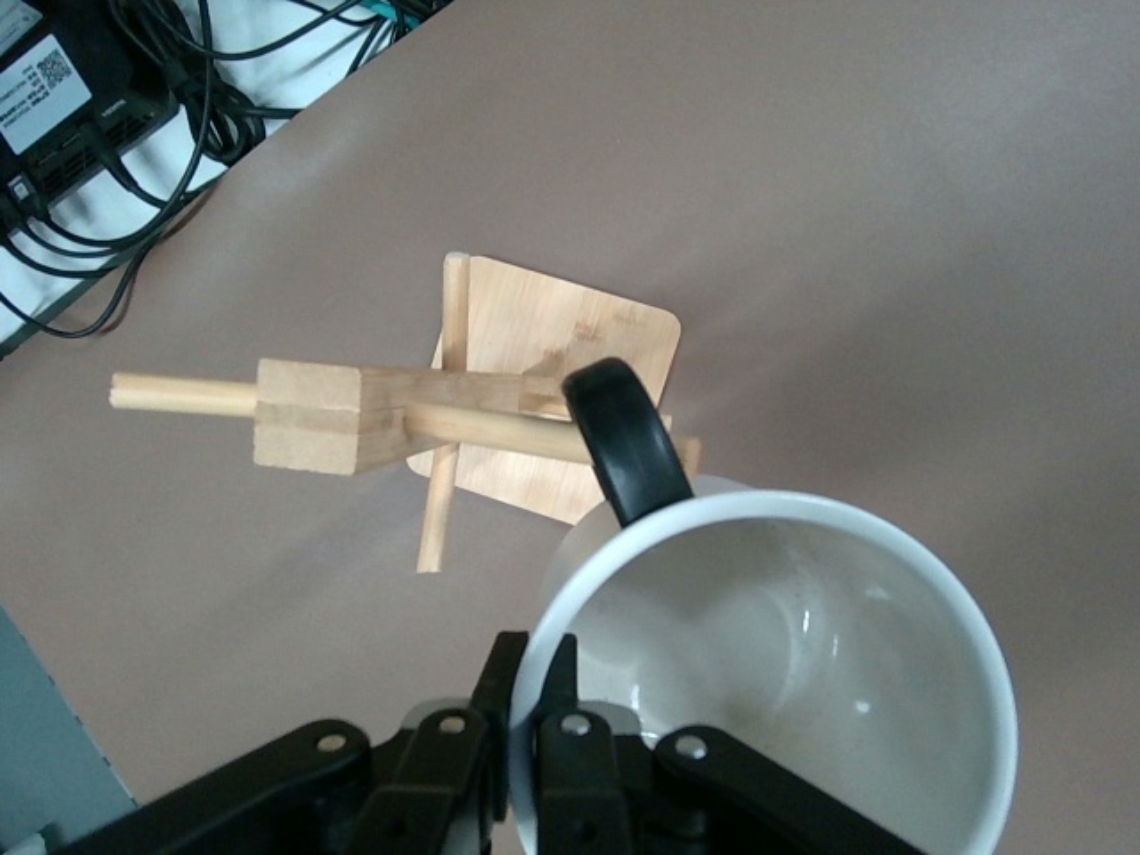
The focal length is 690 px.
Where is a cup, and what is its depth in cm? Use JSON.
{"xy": [777, 618], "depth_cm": 18.2}
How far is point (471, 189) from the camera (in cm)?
49.0
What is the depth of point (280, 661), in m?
0.533
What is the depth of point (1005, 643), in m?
0.470
